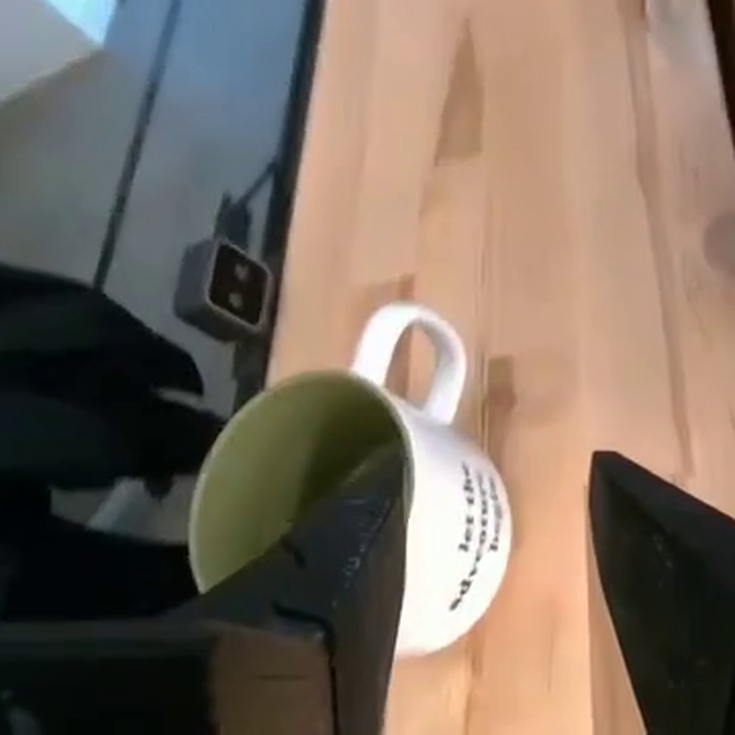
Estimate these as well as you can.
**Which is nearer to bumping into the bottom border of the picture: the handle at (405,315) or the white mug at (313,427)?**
the white mug

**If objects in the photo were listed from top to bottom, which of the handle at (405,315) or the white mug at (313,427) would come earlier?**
the handle

